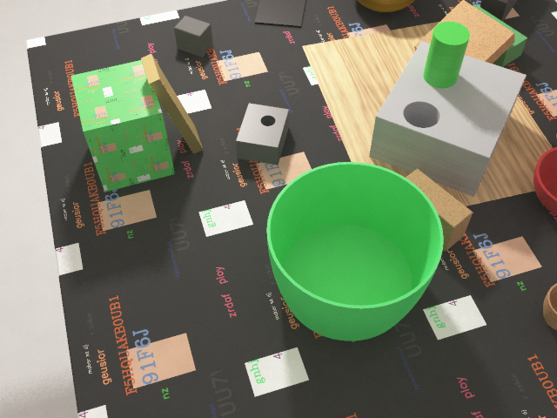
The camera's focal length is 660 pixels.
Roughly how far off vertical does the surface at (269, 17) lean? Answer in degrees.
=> 90
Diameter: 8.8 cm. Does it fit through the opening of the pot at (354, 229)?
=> Yes
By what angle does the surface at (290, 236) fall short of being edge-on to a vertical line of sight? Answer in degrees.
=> 12
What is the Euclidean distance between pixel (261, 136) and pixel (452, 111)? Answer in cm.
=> 23.5
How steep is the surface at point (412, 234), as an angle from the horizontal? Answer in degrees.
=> 80
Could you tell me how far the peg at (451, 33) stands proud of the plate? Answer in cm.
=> 6.8
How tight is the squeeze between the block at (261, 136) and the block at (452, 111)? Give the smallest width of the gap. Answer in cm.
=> 11.2
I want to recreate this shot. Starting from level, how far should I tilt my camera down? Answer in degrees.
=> 54
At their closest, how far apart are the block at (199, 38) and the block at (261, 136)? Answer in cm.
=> 14.5
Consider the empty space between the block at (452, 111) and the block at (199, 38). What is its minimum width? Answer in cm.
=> 29.0
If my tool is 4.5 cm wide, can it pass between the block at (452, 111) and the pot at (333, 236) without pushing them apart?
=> Yes
